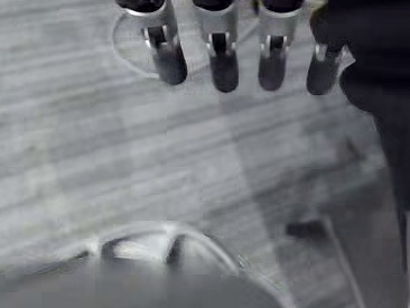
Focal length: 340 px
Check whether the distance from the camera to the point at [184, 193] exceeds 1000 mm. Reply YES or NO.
NO.

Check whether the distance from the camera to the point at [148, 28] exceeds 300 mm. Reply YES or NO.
NO.

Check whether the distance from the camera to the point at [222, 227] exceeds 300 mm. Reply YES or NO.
YES.

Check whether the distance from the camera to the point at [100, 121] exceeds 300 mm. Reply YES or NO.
YES.

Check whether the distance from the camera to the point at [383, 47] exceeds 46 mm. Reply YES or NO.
YES.

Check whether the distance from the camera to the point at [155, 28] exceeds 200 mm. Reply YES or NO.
NO.

